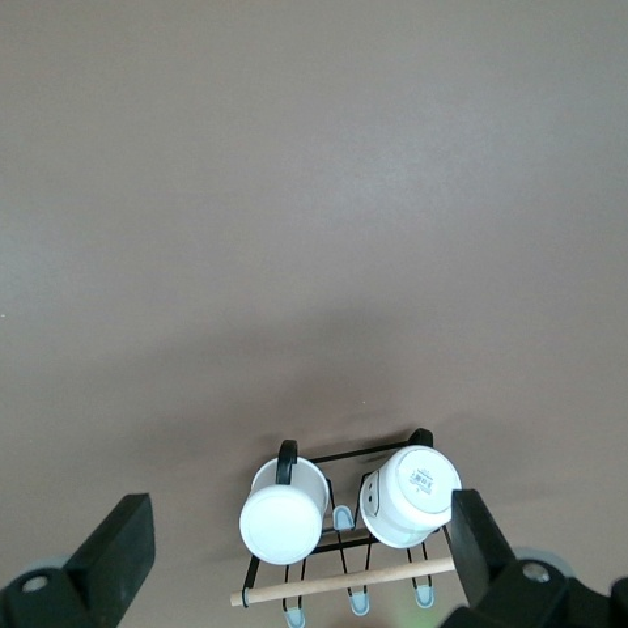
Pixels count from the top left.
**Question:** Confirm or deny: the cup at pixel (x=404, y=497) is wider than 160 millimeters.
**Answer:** no

